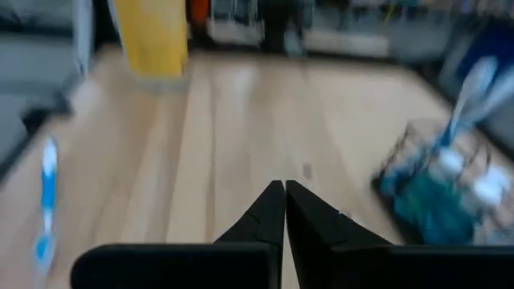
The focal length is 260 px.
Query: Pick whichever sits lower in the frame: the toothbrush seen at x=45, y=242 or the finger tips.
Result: In the frame, the toothbrush seen at x=45, y=242 appears lower than the finger tips.
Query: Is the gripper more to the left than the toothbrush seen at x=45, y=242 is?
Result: No.
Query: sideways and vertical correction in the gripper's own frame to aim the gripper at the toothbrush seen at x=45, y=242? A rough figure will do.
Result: The gripper should go 0.21 m to the left and 0.11 m down.
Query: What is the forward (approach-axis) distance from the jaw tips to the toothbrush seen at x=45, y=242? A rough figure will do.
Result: 0.09 m from the fingertips.
